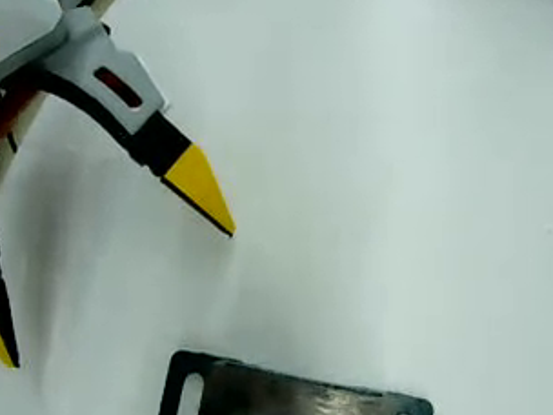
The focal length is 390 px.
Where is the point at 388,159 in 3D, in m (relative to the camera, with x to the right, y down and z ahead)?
(0.068, -0.031, 0.229)

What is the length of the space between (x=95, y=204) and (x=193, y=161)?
3.92 inches

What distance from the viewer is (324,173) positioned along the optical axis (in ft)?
0.743

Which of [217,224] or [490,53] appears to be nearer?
[217,224]

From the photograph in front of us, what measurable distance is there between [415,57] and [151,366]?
279 mm

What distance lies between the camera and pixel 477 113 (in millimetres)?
245

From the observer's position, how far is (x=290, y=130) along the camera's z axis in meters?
0.241

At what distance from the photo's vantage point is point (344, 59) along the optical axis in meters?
0.269

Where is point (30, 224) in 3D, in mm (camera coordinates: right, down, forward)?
(-168, 4, 225)

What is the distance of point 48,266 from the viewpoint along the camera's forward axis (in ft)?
0.693

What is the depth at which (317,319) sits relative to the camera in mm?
190

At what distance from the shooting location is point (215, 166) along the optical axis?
0.233 meters

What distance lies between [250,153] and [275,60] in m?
0.085

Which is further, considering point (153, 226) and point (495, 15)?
point (495, 15)

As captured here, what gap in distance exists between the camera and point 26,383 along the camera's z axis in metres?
0.180

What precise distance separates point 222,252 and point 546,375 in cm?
20.2

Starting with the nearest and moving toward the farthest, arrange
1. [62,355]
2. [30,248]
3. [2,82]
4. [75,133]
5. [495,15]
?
1. [2,82]
2. [62,355]
3. [30,248]
4. [75,133]
5. [495,15]

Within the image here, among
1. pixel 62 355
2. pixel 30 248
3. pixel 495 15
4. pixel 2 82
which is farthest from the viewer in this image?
pixel 495 15

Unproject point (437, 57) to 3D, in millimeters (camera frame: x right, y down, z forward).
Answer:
(123, -123, 270)

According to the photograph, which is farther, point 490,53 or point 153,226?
point 490,53

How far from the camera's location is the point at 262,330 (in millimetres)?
189

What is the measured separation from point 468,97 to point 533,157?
0.210ft

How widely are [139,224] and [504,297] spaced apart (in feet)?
0.714
